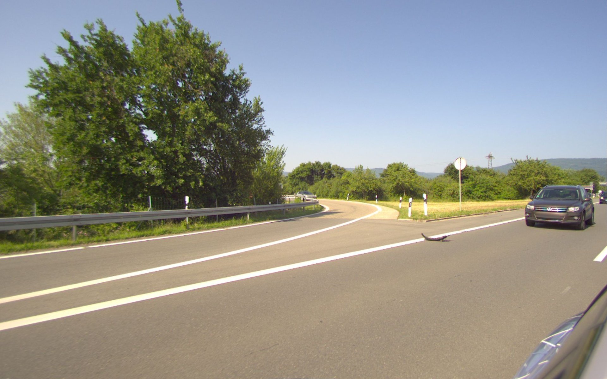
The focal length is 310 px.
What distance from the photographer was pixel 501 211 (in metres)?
20.2

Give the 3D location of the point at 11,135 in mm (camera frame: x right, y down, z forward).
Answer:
(-19879, -3361, 21674)

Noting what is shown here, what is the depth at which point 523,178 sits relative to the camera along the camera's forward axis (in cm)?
6250

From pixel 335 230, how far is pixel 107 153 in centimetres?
985

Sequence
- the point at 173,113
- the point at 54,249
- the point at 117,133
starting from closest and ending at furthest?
the point at 54,249
the point at 173,113
the point at 117,133

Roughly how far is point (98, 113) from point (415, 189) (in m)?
59.5

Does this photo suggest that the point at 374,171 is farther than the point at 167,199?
Yes

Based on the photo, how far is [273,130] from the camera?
19684 millimetres

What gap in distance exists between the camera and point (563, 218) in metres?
11.6

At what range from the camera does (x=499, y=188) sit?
6665 cm

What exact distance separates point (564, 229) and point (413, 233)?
5.96 meters

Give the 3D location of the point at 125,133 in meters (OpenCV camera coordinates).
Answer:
(-8.29, -2.42, 14.91)

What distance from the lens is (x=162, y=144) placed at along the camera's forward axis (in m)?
14.6

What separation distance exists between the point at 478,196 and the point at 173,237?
63.9 meters

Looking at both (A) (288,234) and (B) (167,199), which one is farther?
(B) (167,199)

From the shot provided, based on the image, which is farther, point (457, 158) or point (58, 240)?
point (457, 158)

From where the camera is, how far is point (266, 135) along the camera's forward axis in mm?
20927

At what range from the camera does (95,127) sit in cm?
1374

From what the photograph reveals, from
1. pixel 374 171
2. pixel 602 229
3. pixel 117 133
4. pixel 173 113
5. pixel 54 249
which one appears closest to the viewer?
pixel 54 249

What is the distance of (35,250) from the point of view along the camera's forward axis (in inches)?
321

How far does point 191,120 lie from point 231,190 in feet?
17.6

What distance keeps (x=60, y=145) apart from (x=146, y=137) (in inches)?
163

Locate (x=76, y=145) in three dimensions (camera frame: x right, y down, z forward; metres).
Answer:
(-8.65, -1.50, 12.17)
